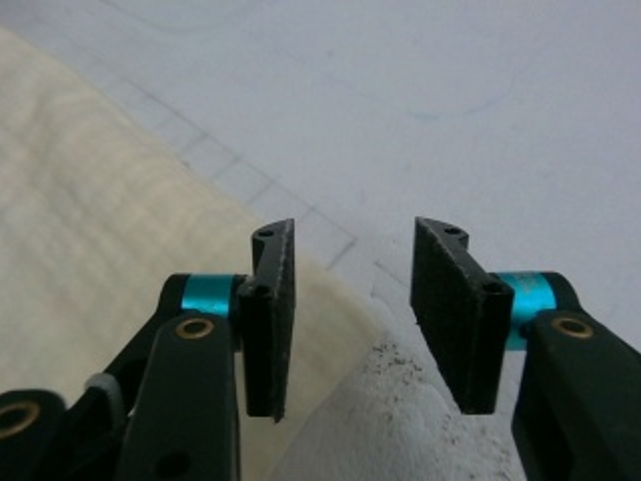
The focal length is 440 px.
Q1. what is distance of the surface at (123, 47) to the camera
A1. 21.1 centimetres

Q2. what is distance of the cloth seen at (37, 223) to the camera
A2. 15.7 centimetres

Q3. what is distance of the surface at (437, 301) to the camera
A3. 8.9 centimetres

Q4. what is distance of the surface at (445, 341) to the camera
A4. 8.4 centimetres

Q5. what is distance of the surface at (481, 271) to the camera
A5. 7.9 centimetres

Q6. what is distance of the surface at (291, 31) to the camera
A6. 21.2 centimetres

